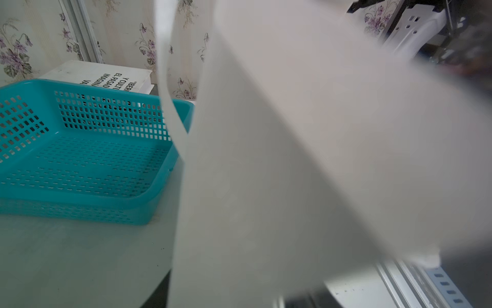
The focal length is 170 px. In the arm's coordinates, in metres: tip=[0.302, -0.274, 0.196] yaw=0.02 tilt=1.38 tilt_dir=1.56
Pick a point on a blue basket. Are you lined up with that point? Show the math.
Blue basket: pixel (89, 153)
Spot straight below the gripper: below the image
Offset right in the image: about -0.303 m
Offset up in the image: about 0.247 m
Image right, in the arm's axes = (cos(yaw), sin(yaw)) = (cos(0.02), sin(0.02)) = (1.000, 0.020)
Image up, in the arm's axes = (-sin(yaw), cos(yaw)) = (-0.020, 1.000)
Move = offset right * image right + offset up * image up = -0.303 * (1.000, 0.020) + 0.247 * (-0.020, 1.000) = (-0.308, 0.241) m
New position = tip + move = (0.302, -0.274) + (-0.308, 0.241) = (-0.006, -0.033) m
Distance to move = sqrt((-0.308)^2 + 0.241^2) = 0.391 m
Lined up (within 0.02 m)? 0.391 >= 0.02, so no
